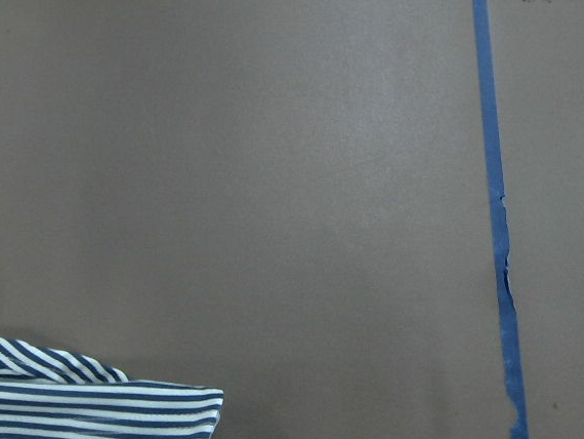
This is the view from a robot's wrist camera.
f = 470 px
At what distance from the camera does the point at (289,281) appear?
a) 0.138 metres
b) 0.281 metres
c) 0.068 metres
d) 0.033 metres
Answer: b)
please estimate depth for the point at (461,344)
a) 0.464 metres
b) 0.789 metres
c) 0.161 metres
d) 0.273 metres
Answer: d)
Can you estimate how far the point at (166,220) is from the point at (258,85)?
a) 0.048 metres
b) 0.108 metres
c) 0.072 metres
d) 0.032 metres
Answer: b)
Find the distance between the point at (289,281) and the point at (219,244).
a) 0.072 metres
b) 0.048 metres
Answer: b)
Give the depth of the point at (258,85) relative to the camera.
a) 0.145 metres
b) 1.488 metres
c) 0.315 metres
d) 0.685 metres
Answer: c)
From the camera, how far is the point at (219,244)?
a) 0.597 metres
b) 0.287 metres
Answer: b)
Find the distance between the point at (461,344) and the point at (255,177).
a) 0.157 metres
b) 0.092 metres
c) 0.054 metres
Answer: a)
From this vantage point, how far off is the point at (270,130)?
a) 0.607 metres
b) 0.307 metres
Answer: b)
